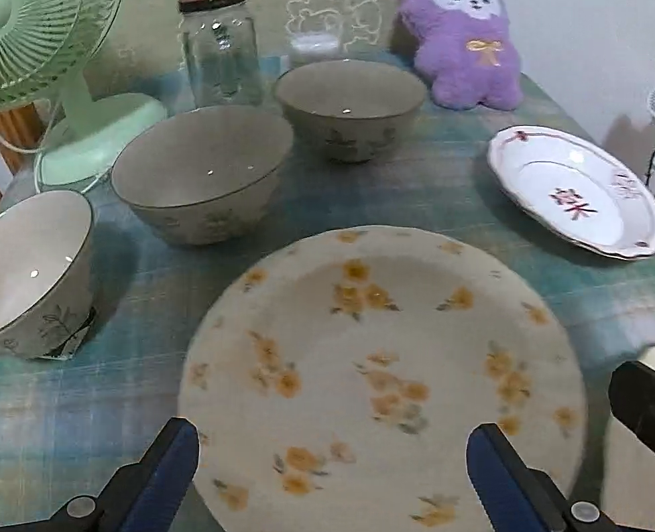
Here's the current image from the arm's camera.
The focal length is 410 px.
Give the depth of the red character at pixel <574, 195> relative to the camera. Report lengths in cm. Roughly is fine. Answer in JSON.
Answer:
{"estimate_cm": 33}
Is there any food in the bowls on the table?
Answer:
No, the bowls look empty.
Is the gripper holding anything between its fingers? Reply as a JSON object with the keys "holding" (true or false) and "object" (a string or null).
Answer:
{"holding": false, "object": null}
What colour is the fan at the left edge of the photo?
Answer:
The fan is pale green.
